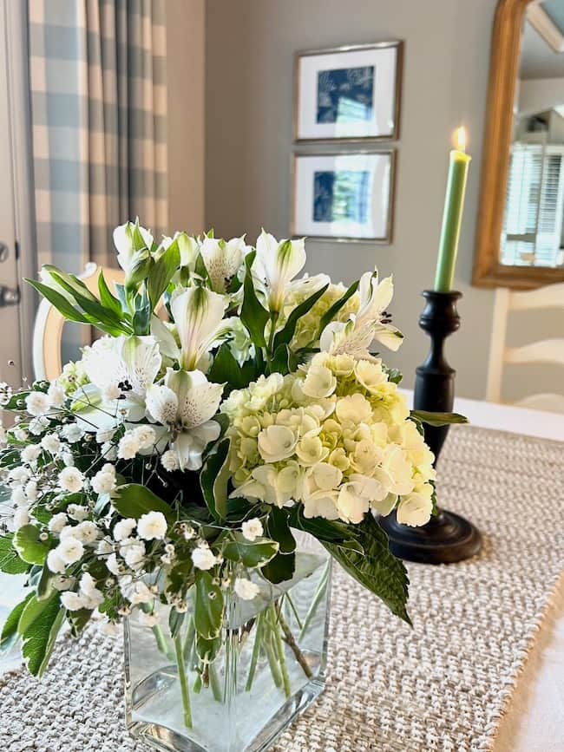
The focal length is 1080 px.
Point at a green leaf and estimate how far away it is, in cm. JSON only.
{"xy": [376, 566], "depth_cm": 72.3}
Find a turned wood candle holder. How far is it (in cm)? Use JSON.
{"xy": [434, 399], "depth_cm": 100.6}
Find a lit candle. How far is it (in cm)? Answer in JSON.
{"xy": [452, 214], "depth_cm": 98.0}
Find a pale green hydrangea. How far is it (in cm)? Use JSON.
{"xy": [331, 442], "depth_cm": 68.1}
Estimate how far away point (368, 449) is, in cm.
67.8
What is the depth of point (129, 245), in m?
0.717
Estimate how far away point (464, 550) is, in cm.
97.9
